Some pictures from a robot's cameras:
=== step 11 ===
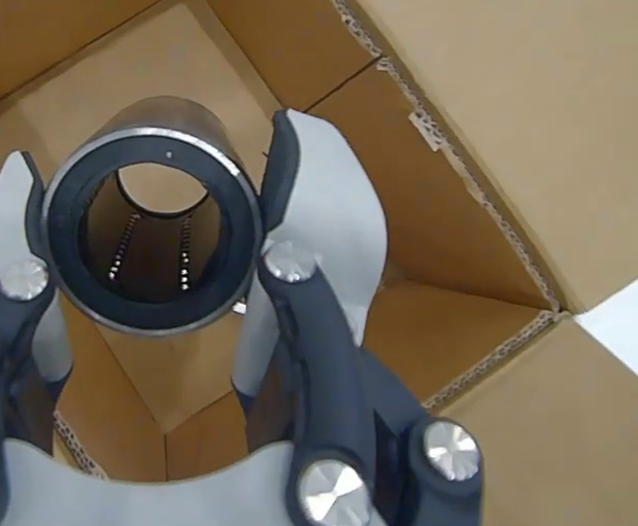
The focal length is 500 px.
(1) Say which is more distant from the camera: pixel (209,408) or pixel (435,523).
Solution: pixel (209,408)
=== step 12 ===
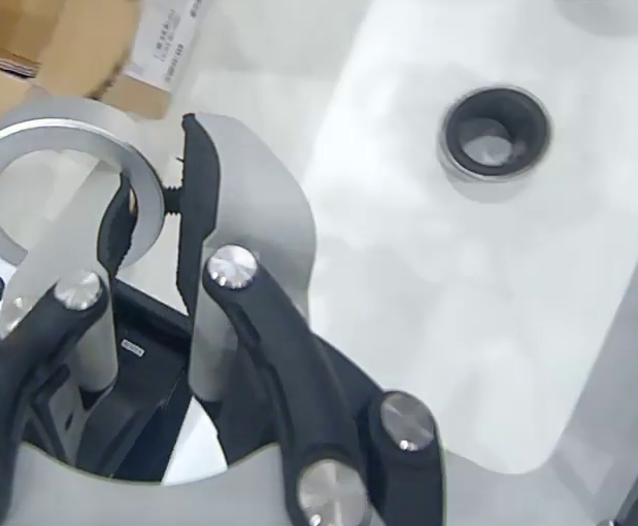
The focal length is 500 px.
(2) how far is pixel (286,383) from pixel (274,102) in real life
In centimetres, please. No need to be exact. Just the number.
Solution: 33
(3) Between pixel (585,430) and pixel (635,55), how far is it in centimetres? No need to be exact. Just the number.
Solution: 76
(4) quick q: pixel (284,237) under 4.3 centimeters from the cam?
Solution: No.
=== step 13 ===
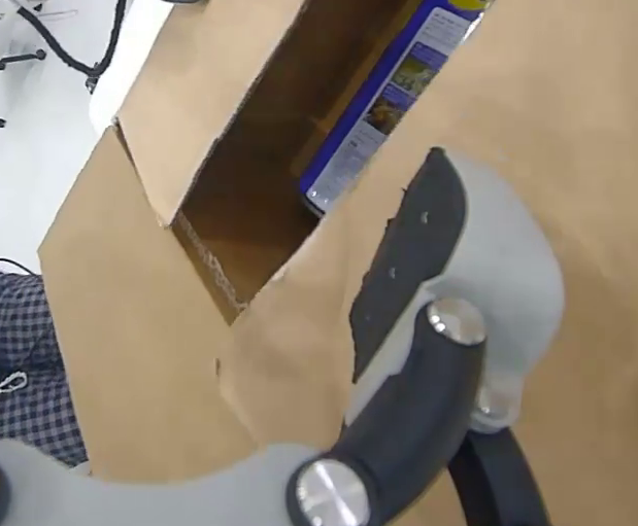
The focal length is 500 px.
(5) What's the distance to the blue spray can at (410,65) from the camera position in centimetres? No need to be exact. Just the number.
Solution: 26
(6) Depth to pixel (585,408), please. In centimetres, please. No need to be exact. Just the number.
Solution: 14
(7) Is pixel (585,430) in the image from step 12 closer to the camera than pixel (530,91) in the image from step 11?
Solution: No.
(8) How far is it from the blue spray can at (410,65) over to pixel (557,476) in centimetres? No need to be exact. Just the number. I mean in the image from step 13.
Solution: 20
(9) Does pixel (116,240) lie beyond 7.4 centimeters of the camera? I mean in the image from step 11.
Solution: Yes.
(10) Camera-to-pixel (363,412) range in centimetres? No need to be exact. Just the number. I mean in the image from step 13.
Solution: 8
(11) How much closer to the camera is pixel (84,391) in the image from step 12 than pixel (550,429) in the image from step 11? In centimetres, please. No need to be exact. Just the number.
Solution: 18
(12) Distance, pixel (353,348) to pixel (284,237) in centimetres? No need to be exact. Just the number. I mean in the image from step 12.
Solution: 30
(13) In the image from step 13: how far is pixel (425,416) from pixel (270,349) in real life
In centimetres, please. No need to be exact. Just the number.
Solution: 12
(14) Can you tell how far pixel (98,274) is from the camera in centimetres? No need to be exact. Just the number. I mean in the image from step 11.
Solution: 11
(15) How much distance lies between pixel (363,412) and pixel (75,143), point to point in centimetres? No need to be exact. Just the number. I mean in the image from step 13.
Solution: 203
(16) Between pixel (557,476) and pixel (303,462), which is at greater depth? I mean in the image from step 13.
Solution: pixel (557,476)
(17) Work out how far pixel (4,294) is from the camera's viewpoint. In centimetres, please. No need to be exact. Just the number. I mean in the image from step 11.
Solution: 8
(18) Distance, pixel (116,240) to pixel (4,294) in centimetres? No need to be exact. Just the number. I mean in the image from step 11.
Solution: 5
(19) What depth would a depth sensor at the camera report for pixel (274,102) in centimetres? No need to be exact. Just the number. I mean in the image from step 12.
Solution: 37
